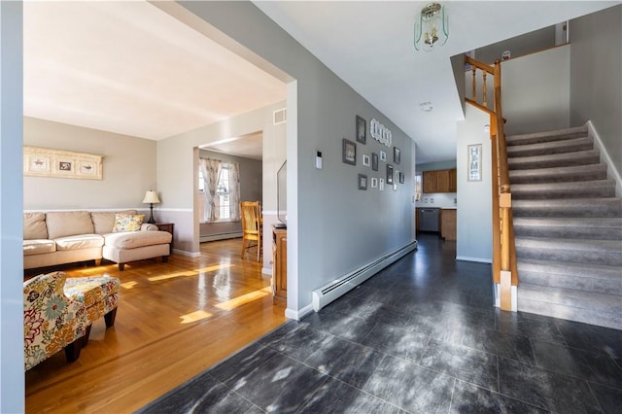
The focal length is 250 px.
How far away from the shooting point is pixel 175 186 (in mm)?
5387

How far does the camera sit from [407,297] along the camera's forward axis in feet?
9.27

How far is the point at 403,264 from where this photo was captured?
4285 millimetres

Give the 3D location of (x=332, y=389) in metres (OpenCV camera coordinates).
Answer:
(0.13, 1.04, 1.45)

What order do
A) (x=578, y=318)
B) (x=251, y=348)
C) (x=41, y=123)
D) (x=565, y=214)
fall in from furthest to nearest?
(x=41, y=123)
(x=565, y=214)
(x=578, y=318)
(x=251, y=348)

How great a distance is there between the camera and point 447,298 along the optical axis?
278 cm

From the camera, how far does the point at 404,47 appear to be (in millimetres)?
2387

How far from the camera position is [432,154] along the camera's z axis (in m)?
7.40

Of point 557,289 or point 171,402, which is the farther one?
point 557,289

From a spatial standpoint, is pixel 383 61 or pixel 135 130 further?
pixel 135 130

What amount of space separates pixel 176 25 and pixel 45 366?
266 centimetres

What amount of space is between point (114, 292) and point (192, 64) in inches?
91.3

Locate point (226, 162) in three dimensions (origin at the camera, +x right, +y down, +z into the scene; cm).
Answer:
(-246, -129, 740)

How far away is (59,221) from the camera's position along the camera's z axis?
14.4 feet

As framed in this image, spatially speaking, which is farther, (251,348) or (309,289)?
(309,289)

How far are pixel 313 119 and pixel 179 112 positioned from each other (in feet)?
9.03

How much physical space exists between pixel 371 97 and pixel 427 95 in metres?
0.76

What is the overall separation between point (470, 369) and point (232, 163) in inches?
284

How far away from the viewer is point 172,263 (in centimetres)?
454

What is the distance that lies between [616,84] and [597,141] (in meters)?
0.79

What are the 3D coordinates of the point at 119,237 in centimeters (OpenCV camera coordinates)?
(-311, 50, 409)

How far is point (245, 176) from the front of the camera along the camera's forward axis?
7953 mm

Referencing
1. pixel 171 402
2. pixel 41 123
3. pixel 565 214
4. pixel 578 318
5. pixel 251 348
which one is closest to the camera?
pixel 171 402
